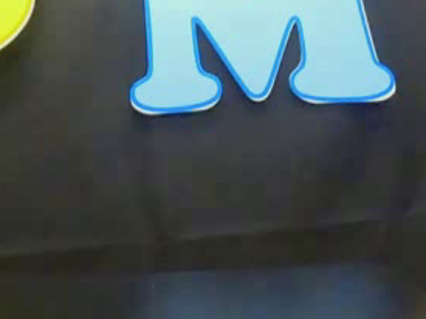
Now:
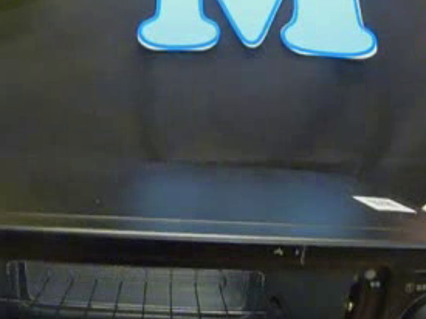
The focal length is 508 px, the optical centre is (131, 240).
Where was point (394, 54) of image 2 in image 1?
[413, 90]
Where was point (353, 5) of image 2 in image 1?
[365, 39]
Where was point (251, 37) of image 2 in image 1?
[257, 89]
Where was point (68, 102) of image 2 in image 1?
[63, 180]
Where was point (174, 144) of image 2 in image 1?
[184, 217]
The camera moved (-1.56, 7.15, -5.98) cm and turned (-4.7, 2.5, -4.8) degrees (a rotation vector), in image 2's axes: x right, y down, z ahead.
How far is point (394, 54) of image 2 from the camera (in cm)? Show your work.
In image 1: (413, 90)
Lens distortion: too large to triangulate
Estimated depth ≈ 65.6 cm
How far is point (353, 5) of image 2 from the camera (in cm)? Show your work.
In image 1: (365, 39)
Lens distortion: too large to triangulate
Estimated depth ≈ 63.3 cm
